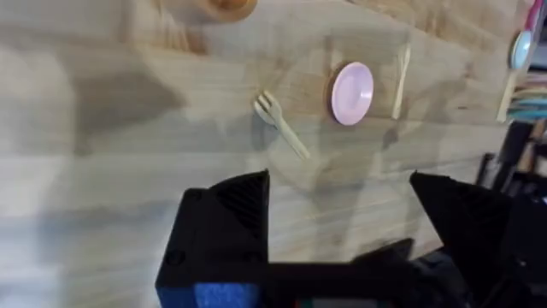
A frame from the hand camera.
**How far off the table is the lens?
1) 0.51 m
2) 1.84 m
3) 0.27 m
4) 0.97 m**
3)

